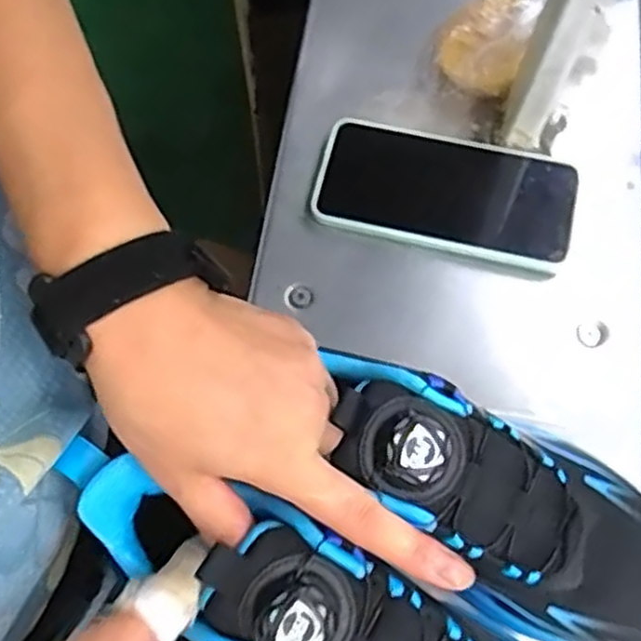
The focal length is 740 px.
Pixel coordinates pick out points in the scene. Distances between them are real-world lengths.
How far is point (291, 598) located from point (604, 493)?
16.7 centimetres

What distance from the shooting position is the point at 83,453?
30.6cm

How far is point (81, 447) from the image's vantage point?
0.307 m

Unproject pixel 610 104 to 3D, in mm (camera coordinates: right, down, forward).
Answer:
(206, -153, 519)

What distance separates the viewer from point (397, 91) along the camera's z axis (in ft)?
1.672

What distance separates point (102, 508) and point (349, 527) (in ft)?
0.331

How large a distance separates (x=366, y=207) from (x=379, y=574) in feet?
0.764

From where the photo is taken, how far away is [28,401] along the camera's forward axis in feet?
1.008

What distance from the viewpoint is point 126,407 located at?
10.66 inches

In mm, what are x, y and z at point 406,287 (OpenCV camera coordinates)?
(53, -21, 459)

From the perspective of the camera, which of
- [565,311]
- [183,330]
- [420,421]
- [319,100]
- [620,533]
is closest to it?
[183,330]

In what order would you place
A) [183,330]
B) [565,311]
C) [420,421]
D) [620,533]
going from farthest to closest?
[565,311]
[620,533]
[420,421]
[183,330]

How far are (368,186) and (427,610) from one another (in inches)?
10.29

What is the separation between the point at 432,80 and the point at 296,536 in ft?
1.112

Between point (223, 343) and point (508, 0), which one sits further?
point (508, 0)

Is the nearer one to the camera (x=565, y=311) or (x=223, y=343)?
(x=223, y=343)

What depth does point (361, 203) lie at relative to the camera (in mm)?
462

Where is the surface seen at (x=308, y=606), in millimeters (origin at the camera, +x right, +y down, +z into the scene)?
(-4, 105, 277)

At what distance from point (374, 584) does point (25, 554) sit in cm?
14.4

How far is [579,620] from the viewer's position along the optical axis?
1.105 ft

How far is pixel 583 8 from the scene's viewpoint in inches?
14.38

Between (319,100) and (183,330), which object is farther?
(319,100)

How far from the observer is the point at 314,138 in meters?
0.485
